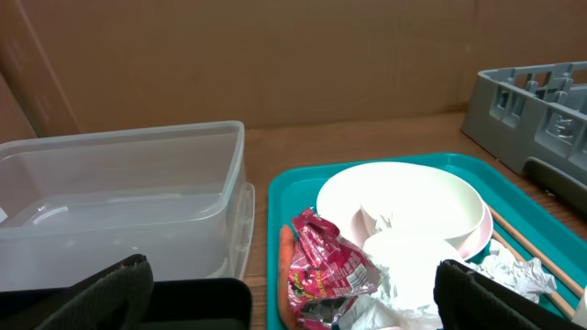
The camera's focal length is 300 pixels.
Between the white tissue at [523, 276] and the red snack wrapper, which has the smaller pixel column number, counting from the image's left edge: the red snack wrapper or the white tissue?
Answer:
the red snack wrapper
Would a robot be mistaken if it reported that the white tissue appears right of the red snack wrapper in the camera image?
Answer:
no
